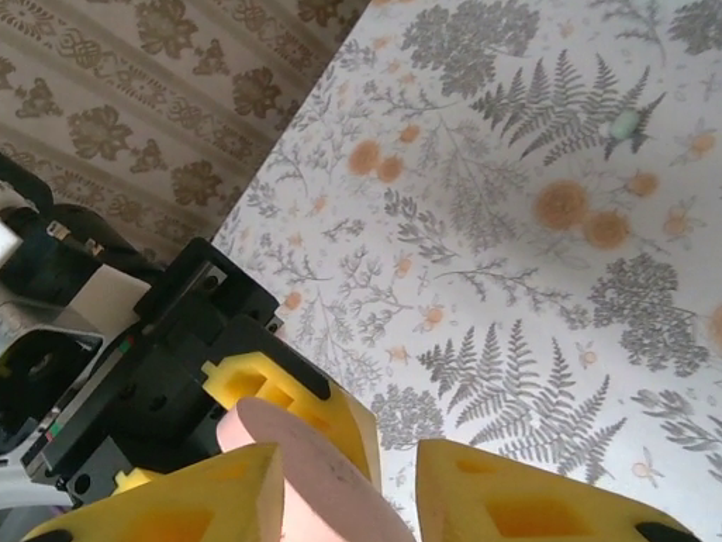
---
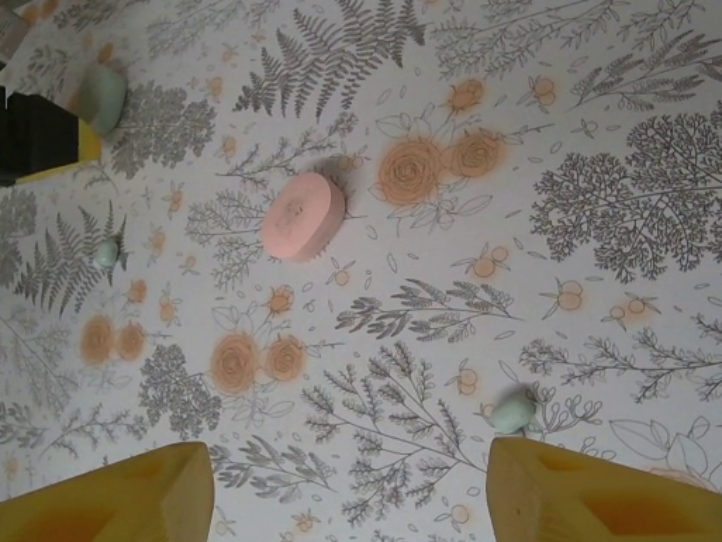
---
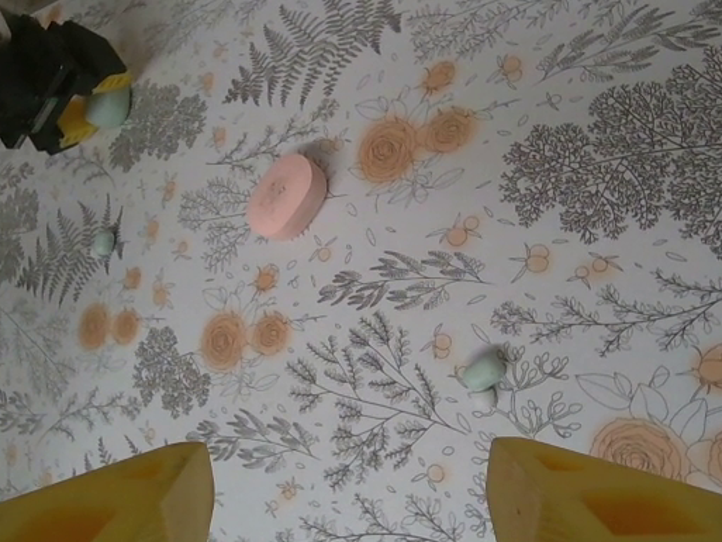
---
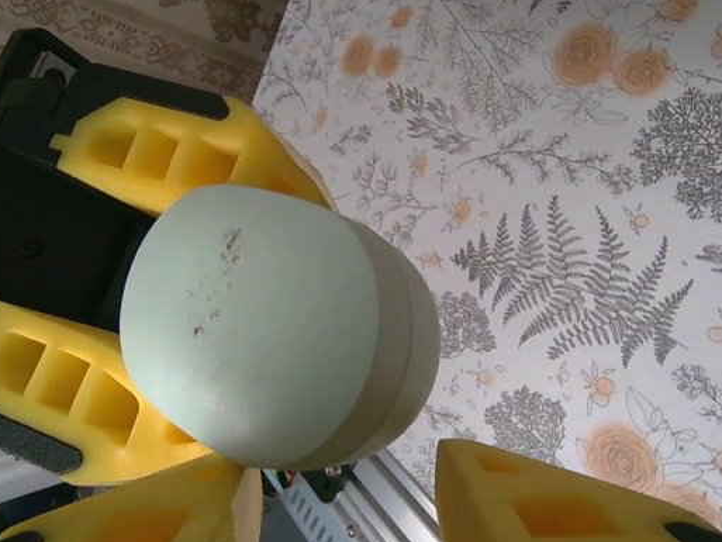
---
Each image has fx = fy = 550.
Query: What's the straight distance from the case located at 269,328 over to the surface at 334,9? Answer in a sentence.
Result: Taking depth into account, the case located at 269,328 and the surface at 334,9 are 53.0 centimeters apart.
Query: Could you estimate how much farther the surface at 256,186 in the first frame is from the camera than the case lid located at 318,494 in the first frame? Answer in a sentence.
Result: Subtracting the depth of the case lid located at 318,494 in the first frame from that of the surface at 256,186 in the first frame gives 54.5 centimeters.
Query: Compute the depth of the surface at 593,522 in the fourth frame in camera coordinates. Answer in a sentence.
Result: The surface at 593,522 in the fourth frame is at a depth of 7.0 centimeters.
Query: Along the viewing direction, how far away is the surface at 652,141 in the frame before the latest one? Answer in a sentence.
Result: The surface at 652,141 in the frame before the latest one sits 27.8 centimeters from the camera.
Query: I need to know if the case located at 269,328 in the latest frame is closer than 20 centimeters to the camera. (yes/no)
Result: yes
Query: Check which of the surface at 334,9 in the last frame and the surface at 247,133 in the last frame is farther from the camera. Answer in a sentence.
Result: As for the surface at 334,9 in the last frame and the surface at 247,133 in the last frame, the farther away is the surface at 334,9 in the last frame.
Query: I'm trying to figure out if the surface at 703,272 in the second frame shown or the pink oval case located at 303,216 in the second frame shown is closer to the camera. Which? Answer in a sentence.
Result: Out of the surface at 703,272 in the second frame shown and the pink oval case located at 303,216 in the second frame shown, closest to the camera is the surface at 703,272 in the second frame shown.
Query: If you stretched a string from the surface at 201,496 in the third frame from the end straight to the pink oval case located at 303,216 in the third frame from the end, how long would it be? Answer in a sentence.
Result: The estimated distance from the pink oval case located at 303,216 in the third frame from the end to the surface at 201,496 in the third frame from the end is 25.8 centimeters.
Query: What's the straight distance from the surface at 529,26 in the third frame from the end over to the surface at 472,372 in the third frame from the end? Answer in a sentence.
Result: The surface at 529,26 in the third frame from the end and the surface at 472,372 in the third frame from the end sit about 20.3 centimeters from each other.
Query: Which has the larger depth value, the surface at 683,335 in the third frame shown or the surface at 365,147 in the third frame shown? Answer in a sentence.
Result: Of the surface at 683,335 in the third frame shown and the surface at 365,147 in the third frame shown, the camera is farther from the surface at 365,147 in the third frame shown.
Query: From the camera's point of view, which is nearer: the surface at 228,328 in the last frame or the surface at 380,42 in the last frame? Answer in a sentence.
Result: Of the surface at 228,328 in the last frame and the surface at 380,42 in the last frame, the shallower in depth is the surface at 228,328 in the last frame.
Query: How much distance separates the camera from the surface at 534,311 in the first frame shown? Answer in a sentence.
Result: By my estimate, the surface at 534,311 in the first frame shown is 40.6 centimeters from the camera.
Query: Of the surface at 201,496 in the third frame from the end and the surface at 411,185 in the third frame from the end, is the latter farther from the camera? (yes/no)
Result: yes
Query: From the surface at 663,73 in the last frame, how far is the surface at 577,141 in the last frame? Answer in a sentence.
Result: The direct distance between the surface at 663,73 in the last frame and the surface at 577,141 in the last frame works out to 6.0 centimeters.
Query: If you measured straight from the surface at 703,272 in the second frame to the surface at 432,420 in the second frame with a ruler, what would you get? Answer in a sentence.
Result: The estimated distance from the surface at 432,420 in the second frame to the surface at 703,272 in the second frame is 15.1 centimeters.
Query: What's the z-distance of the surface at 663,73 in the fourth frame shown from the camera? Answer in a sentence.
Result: The distance between the lens and the surface at 663,73 in the fourth frame shown is 32.2 centimeters.
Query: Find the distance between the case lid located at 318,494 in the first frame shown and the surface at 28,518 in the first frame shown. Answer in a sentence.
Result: Measured in 3D, the distance from the case lid located at 318,494 in the first frame shown to the surface at 28,518 in the first frame shown is 81.7 centimeters.
